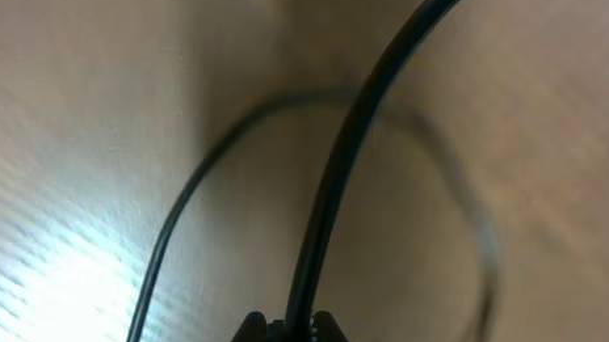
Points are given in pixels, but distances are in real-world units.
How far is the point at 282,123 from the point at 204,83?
0.037m

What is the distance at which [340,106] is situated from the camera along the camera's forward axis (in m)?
0.192

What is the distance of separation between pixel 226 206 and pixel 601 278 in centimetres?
21.4

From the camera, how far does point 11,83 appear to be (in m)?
0.157

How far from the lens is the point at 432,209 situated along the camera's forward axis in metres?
0.209

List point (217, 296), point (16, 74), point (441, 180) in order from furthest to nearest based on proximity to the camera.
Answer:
point (441, 180)
point (217, 296)
point (16, 74)

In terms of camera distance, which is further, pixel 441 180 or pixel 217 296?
pixel 441 180

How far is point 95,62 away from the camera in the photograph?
164mm

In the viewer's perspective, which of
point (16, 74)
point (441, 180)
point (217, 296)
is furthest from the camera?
point (441, 180)

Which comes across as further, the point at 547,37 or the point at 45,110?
the point at 547,37

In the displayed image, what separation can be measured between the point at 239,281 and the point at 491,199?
131 mm

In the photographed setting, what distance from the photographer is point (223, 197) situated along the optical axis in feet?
0.596

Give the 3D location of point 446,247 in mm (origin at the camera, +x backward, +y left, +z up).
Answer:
(-213, -70, -38)

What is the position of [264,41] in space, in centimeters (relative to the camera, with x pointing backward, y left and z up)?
(-18.1, 1.7, 5.5)

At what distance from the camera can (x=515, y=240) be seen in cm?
22.3

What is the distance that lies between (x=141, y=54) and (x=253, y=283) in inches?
4.23

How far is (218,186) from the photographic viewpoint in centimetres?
18.1

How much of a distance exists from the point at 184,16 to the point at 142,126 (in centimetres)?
4.7

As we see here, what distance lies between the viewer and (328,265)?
7.74 inches

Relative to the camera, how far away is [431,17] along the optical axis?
0.200 metres

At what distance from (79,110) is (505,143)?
196 millimetres

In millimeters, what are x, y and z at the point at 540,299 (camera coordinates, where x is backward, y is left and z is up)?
(-231, -127, -70)

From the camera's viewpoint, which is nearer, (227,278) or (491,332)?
(227,278)
